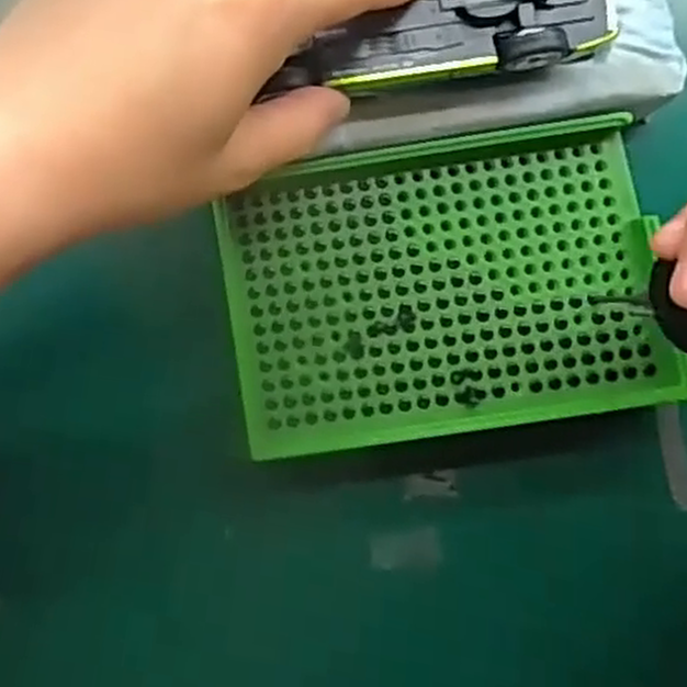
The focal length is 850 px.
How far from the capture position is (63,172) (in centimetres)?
18.0

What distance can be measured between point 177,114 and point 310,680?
0.196m

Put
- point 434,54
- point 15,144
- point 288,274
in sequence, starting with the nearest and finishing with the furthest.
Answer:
1. point 15,144
2. point 434,54
3. point 288,274

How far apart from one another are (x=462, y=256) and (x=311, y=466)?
8.6 cm

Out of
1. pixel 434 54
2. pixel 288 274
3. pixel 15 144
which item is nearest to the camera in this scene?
pixel 15 144

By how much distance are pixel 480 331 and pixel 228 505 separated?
0.331 ft

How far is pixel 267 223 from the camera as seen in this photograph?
282mm

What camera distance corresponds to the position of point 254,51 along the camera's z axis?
7.49 inches

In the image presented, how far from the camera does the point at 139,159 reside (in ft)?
0.616

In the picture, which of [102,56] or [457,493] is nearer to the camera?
[102,56]

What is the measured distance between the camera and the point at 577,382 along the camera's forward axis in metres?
0.296

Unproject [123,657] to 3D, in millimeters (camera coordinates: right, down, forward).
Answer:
(-74, 100, 296)

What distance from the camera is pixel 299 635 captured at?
0.302 meters

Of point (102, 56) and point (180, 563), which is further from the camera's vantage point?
point (180, 563)

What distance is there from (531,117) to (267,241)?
0.093 m

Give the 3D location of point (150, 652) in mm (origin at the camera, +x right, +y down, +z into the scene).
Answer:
(-65, 98, 297)

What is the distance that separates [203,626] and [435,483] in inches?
3.50

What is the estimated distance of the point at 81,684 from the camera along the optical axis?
296mm

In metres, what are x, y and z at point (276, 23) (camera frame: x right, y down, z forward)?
(-0.015, -0.075, 0.189)

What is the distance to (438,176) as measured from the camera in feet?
0.948

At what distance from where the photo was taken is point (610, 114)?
0.931 ft

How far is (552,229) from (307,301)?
0.276 ft

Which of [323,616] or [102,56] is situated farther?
[323,616]
